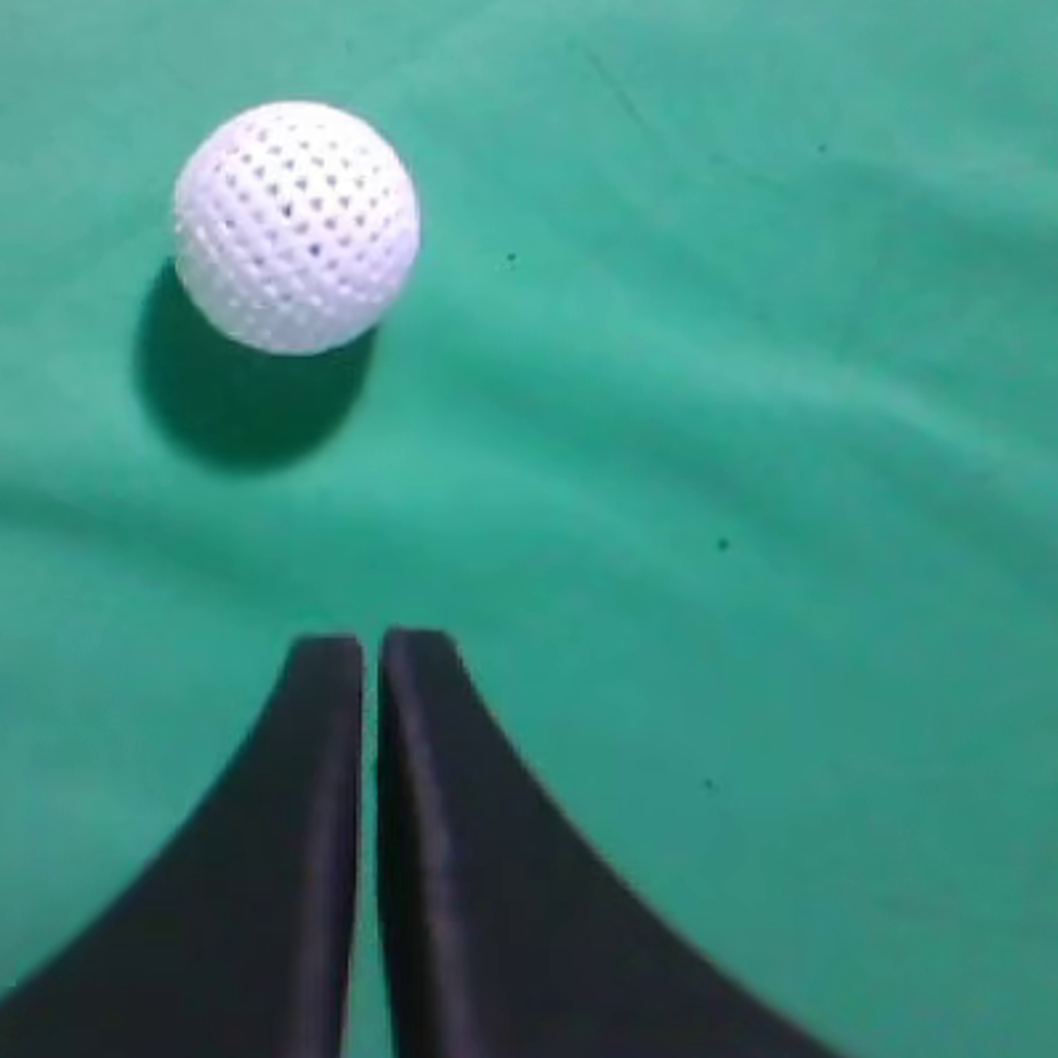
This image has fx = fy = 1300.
### Let me know whether the ball located at (296, 229) exceeds 3 in in width. True or false?
False

### Estimate the distance that separates the table located at (889, 328) and the ball located at (296, 229). (in inches) Round it.
5

### For my depth test, please say which of the ball located at (296, 229) and the table located at (889, 328) is the farther object.
table

